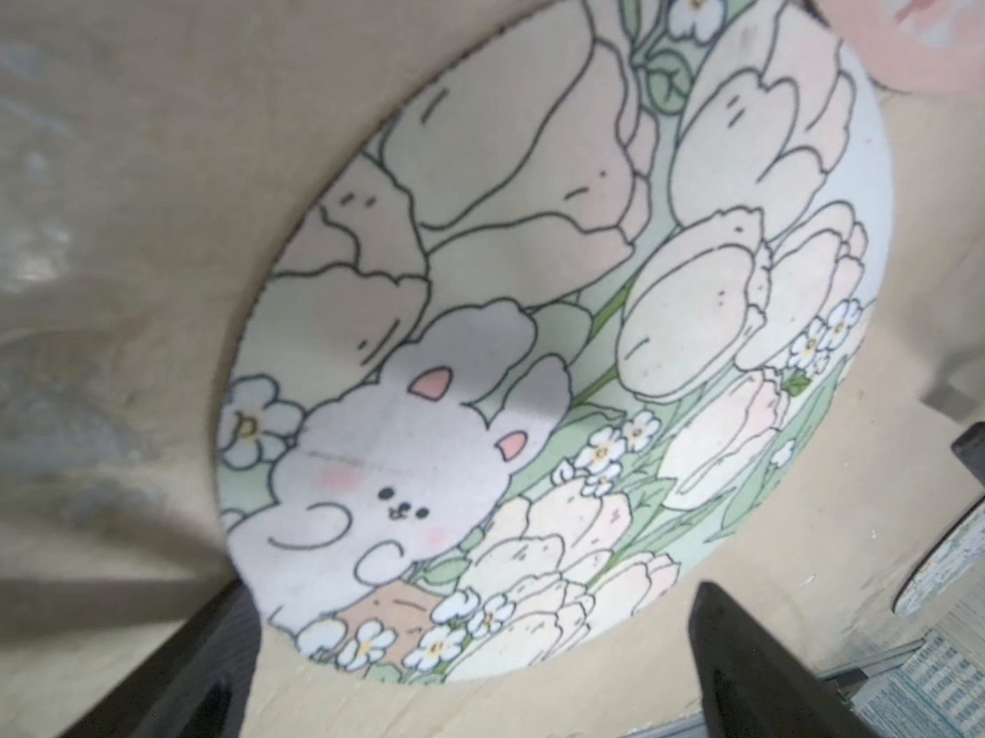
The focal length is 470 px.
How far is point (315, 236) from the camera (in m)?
0.070
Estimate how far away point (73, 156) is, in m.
0.055
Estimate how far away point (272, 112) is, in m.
0.061
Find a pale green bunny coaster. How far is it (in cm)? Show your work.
Location: (553, 333)
Opposite edges: (282, 630), (829, 32)
Span in pixels = sqrt((829 - 282)**2 + (630 - 32)**2) = 810 px
True span ~ 16.0 cm
Distance from the camera = focal length * true span / span in pixels = 470 * 16.0 / 810 = 9.3 cm
